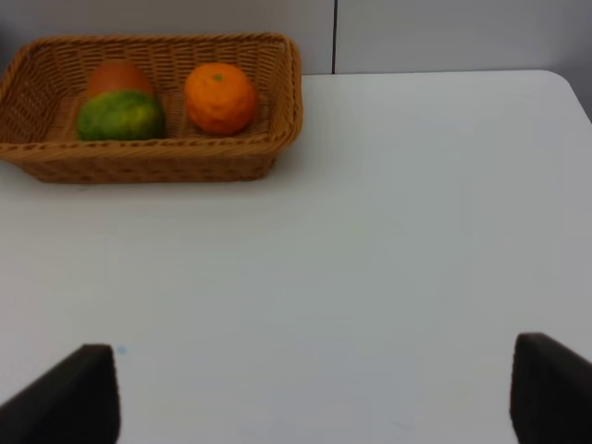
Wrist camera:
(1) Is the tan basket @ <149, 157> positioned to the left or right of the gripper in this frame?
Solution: left
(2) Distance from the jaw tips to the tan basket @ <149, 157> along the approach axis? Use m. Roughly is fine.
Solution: around 0.37 meters
